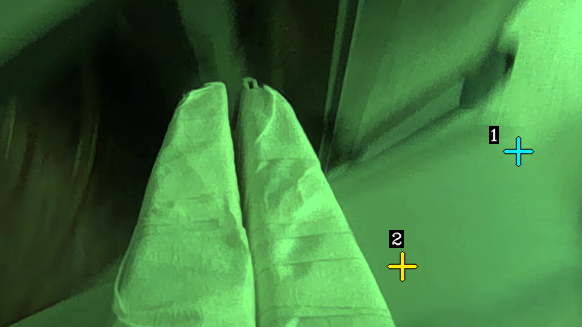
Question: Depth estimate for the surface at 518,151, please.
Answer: approximately 41.2 cm

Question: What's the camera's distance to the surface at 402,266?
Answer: approximately 39.4 cm

